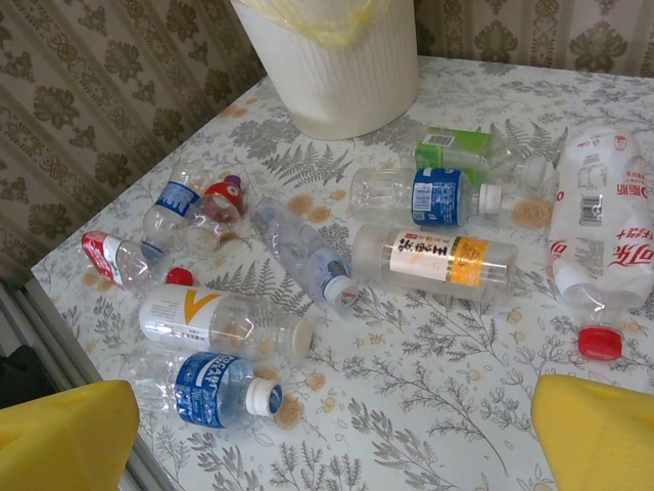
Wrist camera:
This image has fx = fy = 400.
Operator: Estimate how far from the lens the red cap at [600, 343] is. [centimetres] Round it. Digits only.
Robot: 31
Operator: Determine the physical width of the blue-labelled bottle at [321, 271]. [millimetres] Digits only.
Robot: 54
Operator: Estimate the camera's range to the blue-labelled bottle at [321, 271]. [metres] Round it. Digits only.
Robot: 0.41
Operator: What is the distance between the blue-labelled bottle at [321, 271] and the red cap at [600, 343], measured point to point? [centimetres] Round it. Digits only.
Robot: 24
